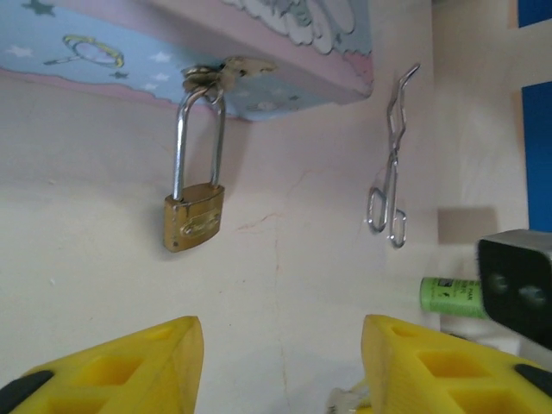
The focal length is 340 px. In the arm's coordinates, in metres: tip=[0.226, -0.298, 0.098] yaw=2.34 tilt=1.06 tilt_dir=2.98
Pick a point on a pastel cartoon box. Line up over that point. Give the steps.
Pastel cartoon box: pixel (127, 49)
Spot straight below the gripper: (121, 303)
Offset right in the image ≈ -0.028 m
Offset up in the image ≈ 0.082 m
Image right, in the arm's axes = (cos(yaw), sin(yaw)) = (cos(2.34), sin(2.34)) = (-0.696, 0.718)
Image up, in the arm's axes = (-sin(yaw), cos(yaw)) = (-0.718, -0.696)
Move = offset right × image right + offset up × image up = -0.028 × (-0.696, 0.718) + 0.082 × (-0.718, -0.696) = (-0.039, -0.077) m
Goal = tip + move = (0.226, -0.298) + (-0.039, -0.077) = (0.187, -0.375) m
Distance to move = √((-0.039)² + (-0.077)²) = 0.086 m
Lined up to begin with (within 0.02 m)? 0.086 ≥ 0.02, so no
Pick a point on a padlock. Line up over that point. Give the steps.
Padlock: pixel (192, 207)
Spot straight below the gripper: (121, 303)
Offset right in the image ≈ 0.019 m
Offset up in the image ≈ 0.040 m
Image right, in the arm's axes = (cos(yaw), sin(yaw)) = (cos(2.34), sin(2.34)) = (-0.696, 0.718)
Image up, in the arm's axes = (-sin(yaw), cos(yaw)) = (-0.718, -0.696)
Move = offset right × image right + offset up × image up = 0.019 × (-0.696, 0.718) + 0.040 × (-0.718, -0.696) = (-0.042, -0.014) m
Goal = tip + move = (0.226, -0.298) + (-0.042, -0.014) = (0.184, -0.312) m
Distance to move = √((-0.042)² + (-0.014)²) = 0.044 m
Lined up to begin with (within 0.02 m)? 0.044 ≥ 0.02, so no
